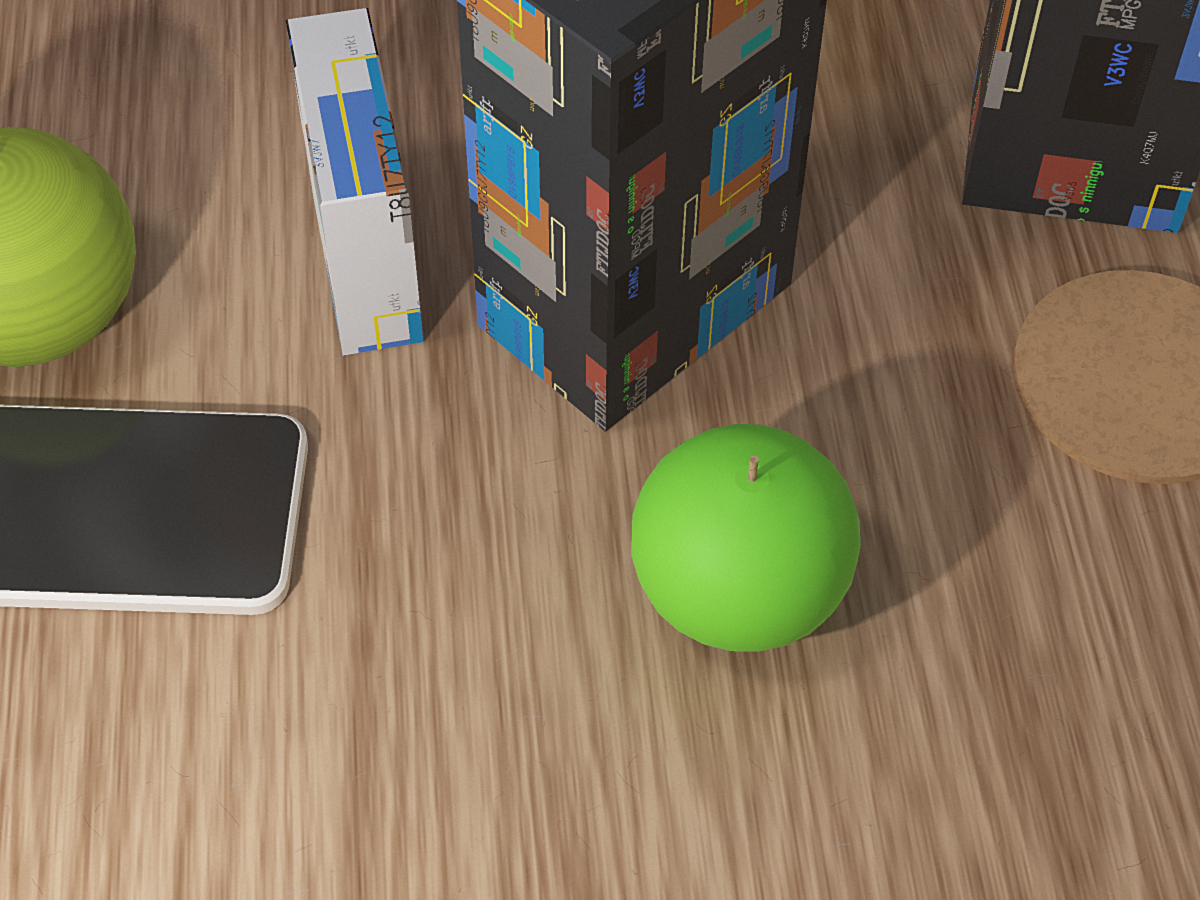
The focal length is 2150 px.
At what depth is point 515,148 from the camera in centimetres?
65.3

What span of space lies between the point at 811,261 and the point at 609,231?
0.148 meters

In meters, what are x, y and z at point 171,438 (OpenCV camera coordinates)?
(-0.142, -0.004, 0.714)

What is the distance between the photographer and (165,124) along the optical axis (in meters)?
0.806

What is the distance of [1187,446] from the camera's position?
28.36 inches

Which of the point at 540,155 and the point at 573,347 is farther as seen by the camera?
the point at 573,347

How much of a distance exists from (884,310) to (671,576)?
0.544ft

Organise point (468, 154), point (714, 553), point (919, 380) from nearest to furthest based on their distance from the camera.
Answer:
1. point (714, 553)
2. point (468, 154)
3. point (919, 380)

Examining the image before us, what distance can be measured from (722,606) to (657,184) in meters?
0.128

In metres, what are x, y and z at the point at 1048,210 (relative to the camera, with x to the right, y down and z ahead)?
(0.163, -0.087, 0.780)

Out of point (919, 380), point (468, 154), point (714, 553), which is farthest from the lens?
point (919, 380)

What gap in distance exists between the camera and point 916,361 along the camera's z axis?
0.745 m

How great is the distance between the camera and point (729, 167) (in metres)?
0.673

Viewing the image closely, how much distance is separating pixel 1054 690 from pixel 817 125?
0.247 metres

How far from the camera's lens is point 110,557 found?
68.8 centimetres

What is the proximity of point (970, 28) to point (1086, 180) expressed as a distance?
0.105m

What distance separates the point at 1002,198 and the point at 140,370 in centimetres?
31.3

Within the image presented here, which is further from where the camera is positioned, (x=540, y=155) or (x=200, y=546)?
(x=200, y=546)

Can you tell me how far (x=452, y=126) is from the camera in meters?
0.807

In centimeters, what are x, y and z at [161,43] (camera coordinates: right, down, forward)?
(-16.9, -15.7, 83.1)

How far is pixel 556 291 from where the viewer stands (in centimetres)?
69.0

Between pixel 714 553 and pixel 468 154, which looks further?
pixel 468 154

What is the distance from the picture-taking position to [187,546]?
69.0 centimetres
